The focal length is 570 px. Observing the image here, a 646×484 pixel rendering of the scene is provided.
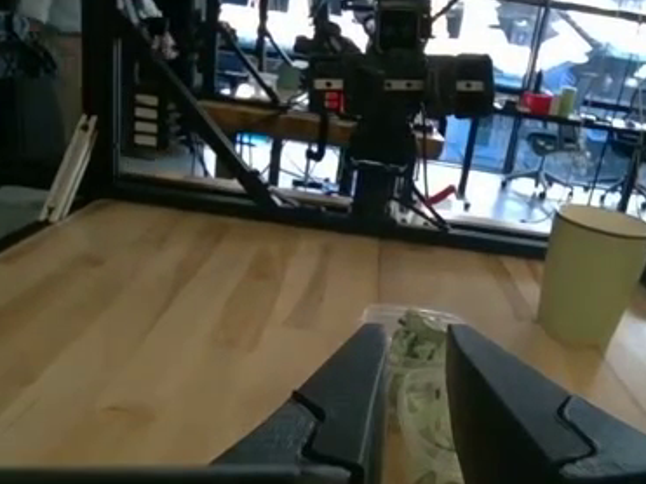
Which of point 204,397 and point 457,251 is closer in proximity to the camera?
point 204,397

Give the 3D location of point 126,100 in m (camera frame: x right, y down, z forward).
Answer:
(-0.257, -0.187, 0.779)

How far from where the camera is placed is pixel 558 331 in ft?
1.747

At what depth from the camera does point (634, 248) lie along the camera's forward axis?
0.483 meters

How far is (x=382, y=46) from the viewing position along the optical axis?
1.910 ft

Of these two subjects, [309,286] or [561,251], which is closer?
[561,251]

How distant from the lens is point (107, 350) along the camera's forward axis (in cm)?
43.2

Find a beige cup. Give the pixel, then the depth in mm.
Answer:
[598, 274], 497 mm

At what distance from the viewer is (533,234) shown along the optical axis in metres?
0.800

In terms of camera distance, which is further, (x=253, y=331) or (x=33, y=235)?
(x=33, y=235)

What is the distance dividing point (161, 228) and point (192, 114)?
14.8 centimetres

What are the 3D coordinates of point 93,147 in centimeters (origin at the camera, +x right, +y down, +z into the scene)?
(-28.8, -11.9, 74.8)

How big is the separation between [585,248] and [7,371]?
0.467 m

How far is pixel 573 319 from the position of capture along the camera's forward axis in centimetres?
52.1

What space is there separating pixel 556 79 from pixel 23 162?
4040 millimetres

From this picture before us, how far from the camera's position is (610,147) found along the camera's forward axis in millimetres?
4032

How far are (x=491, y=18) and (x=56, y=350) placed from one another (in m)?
4.226

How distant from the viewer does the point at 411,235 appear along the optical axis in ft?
2.488
